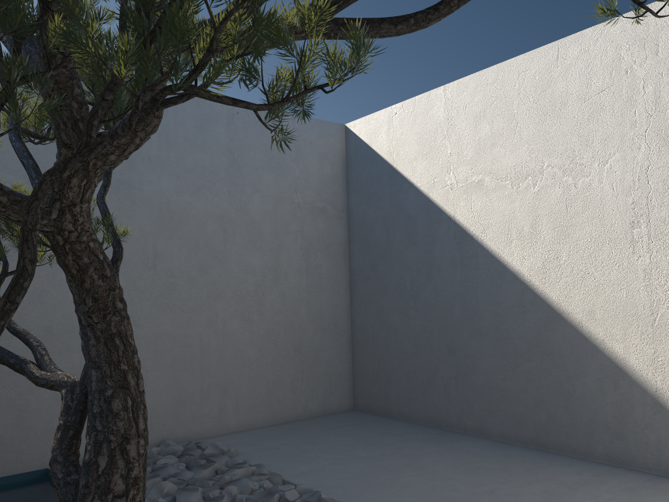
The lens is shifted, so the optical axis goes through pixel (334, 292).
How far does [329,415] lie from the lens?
5.34 meters

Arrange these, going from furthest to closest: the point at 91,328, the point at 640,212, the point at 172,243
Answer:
the point at 172,243 → the point at 640,212 → the point at 91,328

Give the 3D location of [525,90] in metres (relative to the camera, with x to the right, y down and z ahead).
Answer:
(1.33, -1.41, 4.03)

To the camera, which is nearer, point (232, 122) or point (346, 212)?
point (232, 122)

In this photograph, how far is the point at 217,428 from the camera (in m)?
4.69

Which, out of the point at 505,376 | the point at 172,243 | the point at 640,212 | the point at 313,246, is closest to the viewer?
the point at 640,212

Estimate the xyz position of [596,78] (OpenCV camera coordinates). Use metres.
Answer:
(1.64, -1.35, 3.63)

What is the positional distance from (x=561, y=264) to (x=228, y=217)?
2610 millimetres

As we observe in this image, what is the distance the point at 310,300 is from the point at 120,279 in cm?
172

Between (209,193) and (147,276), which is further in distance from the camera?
(209,193)

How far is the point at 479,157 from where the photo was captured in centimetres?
435

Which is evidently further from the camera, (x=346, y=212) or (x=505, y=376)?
(x=346, y=212)

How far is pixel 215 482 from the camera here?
3.48 m

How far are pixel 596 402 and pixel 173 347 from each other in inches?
120

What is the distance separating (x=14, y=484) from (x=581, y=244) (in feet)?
13.1

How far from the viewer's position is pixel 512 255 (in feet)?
13.6

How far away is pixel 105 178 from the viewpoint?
164 centimetres

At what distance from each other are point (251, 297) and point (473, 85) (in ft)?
8.00

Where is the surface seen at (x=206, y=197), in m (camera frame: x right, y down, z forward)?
(-1.04, -0.78, 4.68)

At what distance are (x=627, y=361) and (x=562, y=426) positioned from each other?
65 cm

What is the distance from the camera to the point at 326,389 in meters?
5.39

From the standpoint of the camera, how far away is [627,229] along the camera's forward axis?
350 centimetres

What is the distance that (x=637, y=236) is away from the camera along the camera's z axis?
136 inches
